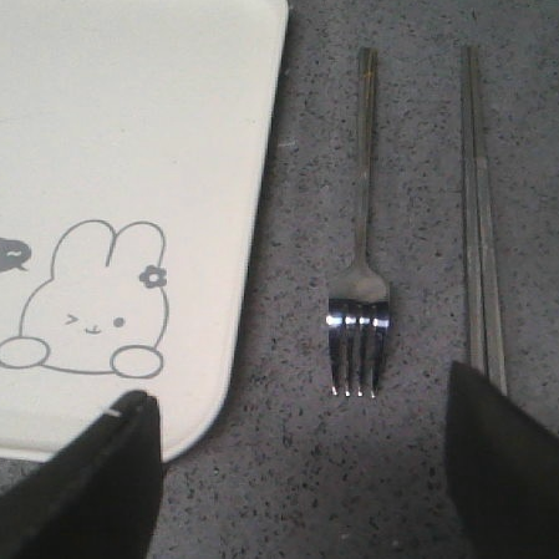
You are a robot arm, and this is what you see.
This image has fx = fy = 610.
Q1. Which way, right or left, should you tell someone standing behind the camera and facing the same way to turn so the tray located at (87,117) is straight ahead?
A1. Left.

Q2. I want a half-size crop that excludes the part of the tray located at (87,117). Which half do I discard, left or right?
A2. Left.

